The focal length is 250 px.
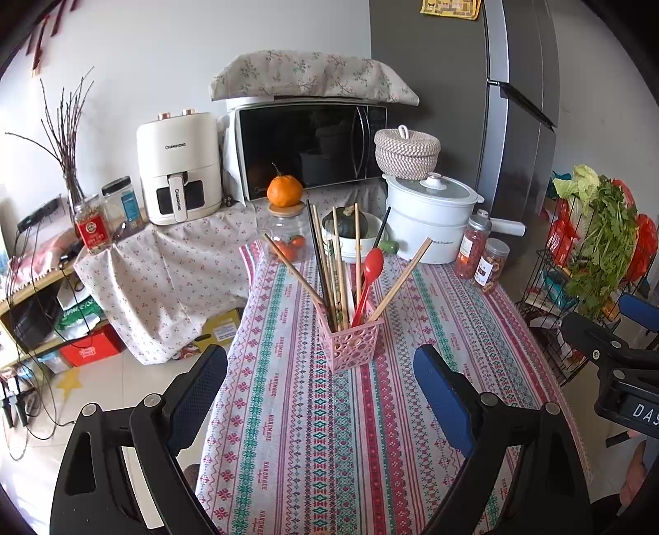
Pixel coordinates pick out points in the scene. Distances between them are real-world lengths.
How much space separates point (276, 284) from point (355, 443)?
1.186 ft

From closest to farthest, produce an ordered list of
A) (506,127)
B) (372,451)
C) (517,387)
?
(372,451) < (517,387) < (506,127)

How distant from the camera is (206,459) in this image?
249mm

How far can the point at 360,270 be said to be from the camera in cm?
36.3

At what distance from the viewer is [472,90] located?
50.8 centimetres

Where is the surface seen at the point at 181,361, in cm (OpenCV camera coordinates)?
(-47.0, 28.0, 72.3)

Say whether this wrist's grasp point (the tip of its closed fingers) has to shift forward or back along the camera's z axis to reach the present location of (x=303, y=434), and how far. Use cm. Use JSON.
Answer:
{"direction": "forward", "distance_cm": 16.4}

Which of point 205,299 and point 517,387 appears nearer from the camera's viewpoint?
point 517,387

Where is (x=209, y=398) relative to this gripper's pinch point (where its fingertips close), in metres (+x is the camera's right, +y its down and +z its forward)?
(-0.045, 0.014, -0.045)

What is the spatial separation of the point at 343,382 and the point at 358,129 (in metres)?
0.674

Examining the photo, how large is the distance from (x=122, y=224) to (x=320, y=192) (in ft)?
1.972

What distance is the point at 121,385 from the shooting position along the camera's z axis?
60.5 centimetres

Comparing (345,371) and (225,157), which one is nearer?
(345,371)

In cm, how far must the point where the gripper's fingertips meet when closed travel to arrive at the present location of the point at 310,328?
32.3

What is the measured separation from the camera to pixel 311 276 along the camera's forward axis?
0.565 meters

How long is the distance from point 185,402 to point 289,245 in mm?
558

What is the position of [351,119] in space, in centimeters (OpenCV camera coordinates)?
(8.7, -46.0, 62.8)

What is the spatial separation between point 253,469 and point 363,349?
0.235 m

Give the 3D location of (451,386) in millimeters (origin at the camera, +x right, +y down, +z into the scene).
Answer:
(46, 39, 76)

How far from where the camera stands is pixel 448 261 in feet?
1.893

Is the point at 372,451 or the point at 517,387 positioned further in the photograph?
the point at 517,387

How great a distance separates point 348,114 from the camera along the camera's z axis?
61.2cm

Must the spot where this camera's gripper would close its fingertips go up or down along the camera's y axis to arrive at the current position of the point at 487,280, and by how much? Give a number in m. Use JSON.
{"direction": "up", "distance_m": 0.028}

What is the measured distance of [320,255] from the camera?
1.147 feet

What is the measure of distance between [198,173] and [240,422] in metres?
0.585

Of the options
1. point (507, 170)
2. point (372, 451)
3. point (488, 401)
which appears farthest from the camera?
point (507, 170)

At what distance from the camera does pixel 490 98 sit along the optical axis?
0.473 meters
